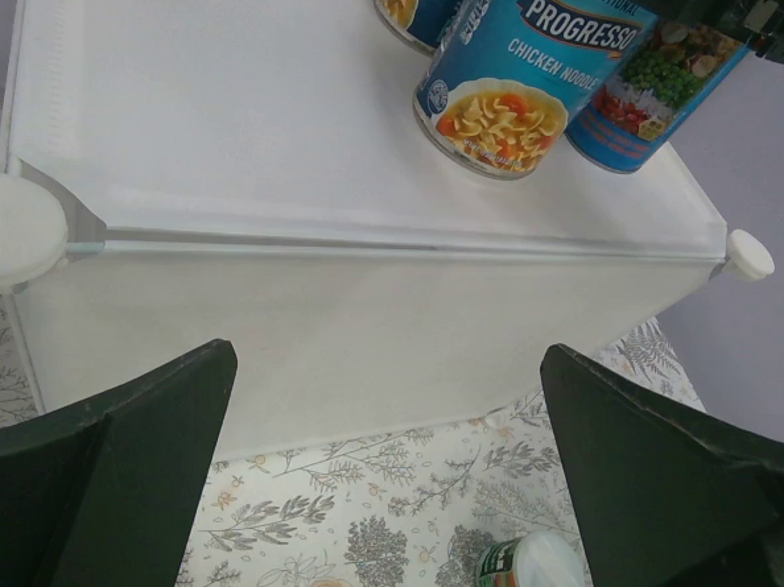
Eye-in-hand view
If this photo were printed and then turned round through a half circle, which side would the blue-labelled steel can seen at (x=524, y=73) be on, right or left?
left
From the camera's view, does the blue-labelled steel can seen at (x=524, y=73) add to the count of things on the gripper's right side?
yes
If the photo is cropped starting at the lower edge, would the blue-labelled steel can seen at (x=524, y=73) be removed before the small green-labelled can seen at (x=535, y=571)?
no
